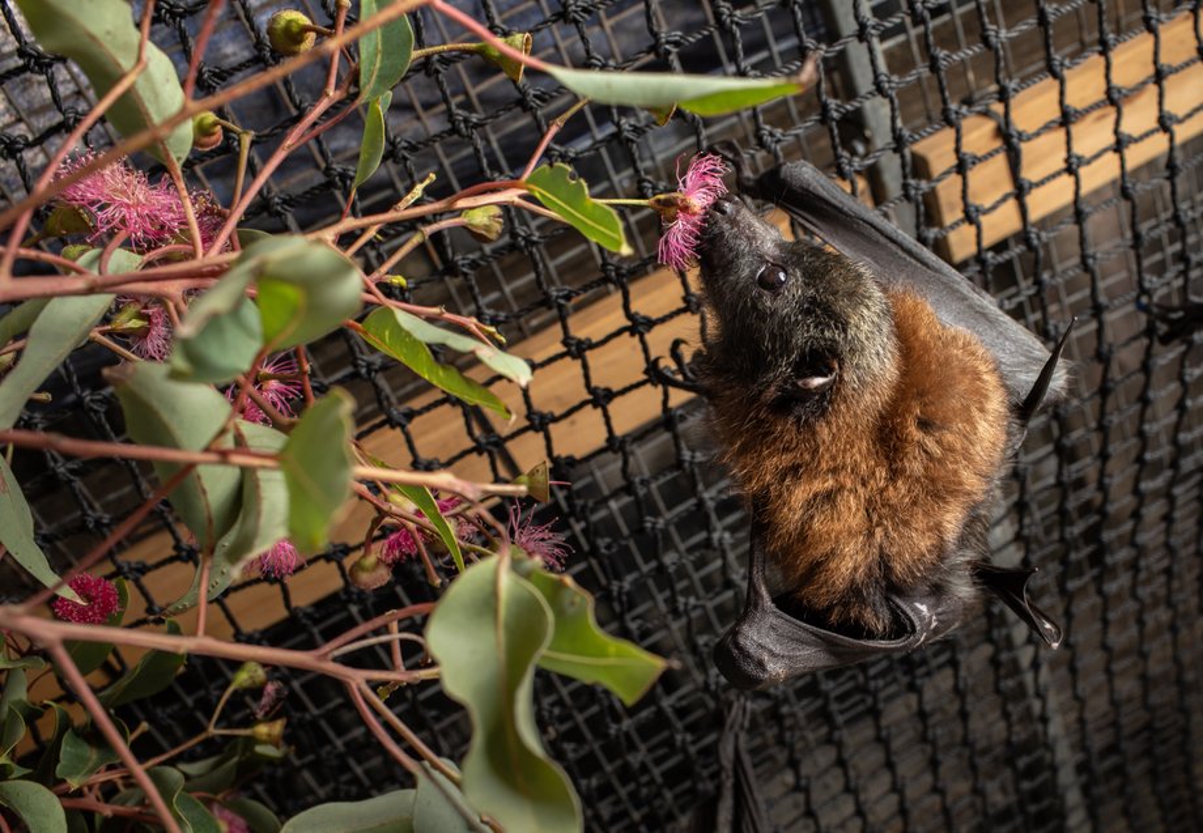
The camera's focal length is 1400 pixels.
How far off is the pink eucalyptus blossom at pixel x=137, y=205 from whoever took this picture? No need to be exact. Answer in a sentence.

The pink eucalyptus blossom at pixel x=137, y=205 sits about 515 mm away.

How far off is the bat from whoever took this picture? No need to be exact. Answer in a sentence.

The bat sits about 695 mm away.

How far off is the point at x=776, y=366 from whoever took this picture? No need to be exact. Answer in a sentence.

The point at x=776, y=366 sits about 700 mm away.

How far off is the point at x=798, y=534 from whoever took this picture? No need to be exact. Answer in a sentence.

The point at x=798, y=534 sits about 708 mm away.

How far off is the point at x=277, y=279 from whoever took this picture? No need to be exact. Answer in a sentence.

The point at x=277, y=279 sits about 403 mm away.

How far off is the point at x=887, y=340 from whoever took this picture? No need to be exact. Answer in a sentence.

The point at x=887, y=340 sits about 698 mm away.

what's the real distance the bat at pixel x=858, y=429 to the pink eucalyptus blossom at pixel x=137, y=205
No need to be exact. Answer in a sentence.

They're about 359 mm apart.

